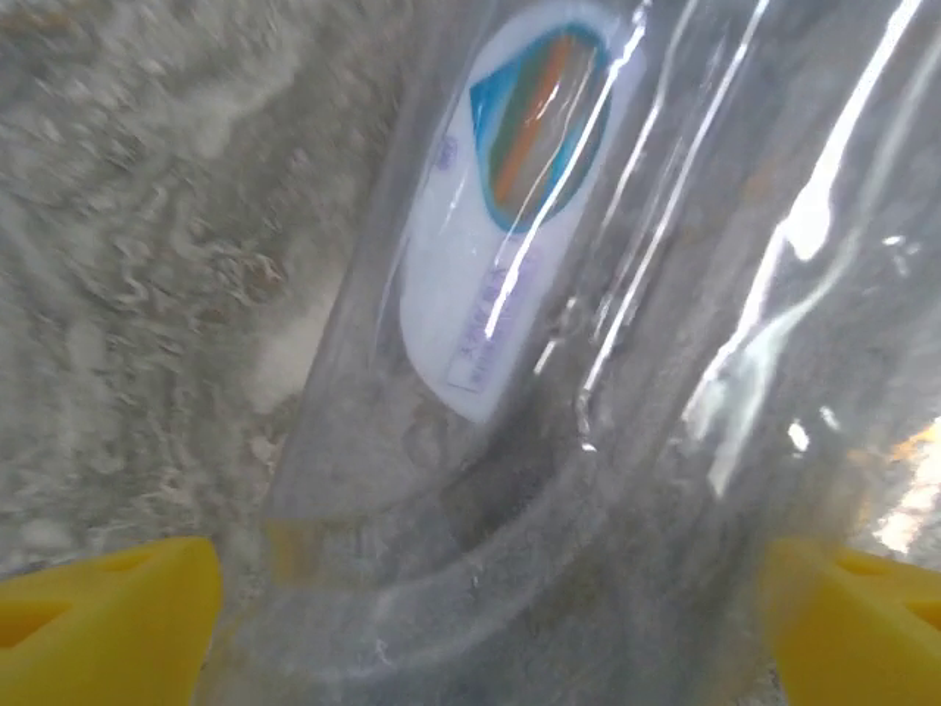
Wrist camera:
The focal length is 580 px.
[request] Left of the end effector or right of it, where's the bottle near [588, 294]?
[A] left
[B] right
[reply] B
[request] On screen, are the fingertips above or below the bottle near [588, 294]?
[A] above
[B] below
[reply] B
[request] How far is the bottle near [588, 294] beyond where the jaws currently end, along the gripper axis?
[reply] 17 millimetres
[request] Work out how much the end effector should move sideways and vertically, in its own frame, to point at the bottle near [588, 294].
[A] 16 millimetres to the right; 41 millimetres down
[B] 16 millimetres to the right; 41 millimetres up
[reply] B
